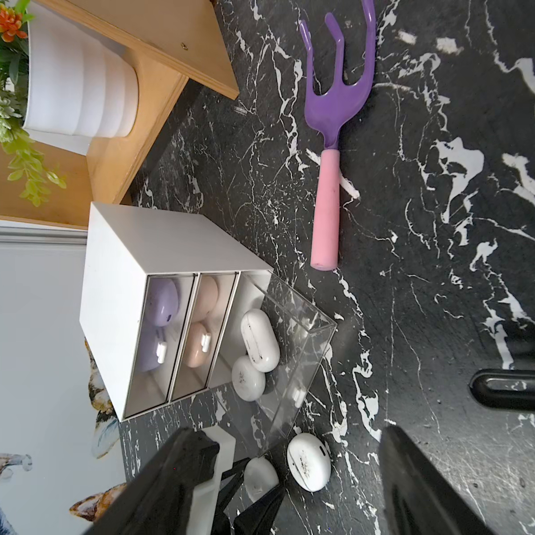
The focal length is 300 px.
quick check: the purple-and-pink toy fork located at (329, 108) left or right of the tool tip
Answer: right
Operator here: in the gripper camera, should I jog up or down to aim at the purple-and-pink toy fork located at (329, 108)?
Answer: up
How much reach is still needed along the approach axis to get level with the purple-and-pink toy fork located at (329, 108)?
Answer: 25.3 cm
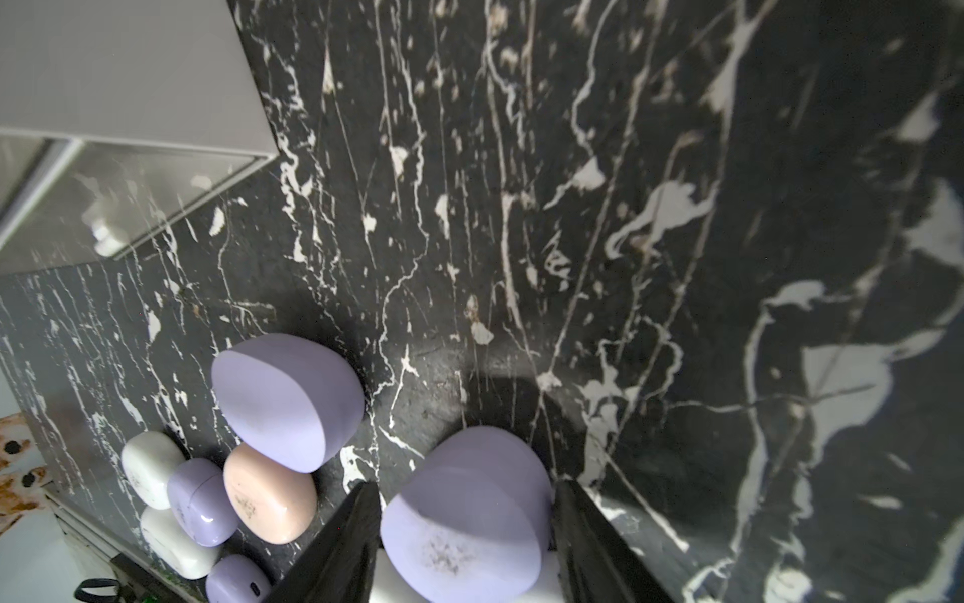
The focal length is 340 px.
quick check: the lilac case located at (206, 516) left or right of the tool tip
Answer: left
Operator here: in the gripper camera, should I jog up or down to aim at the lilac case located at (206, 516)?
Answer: down
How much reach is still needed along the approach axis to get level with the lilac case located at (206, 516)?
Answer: 5.6 cm
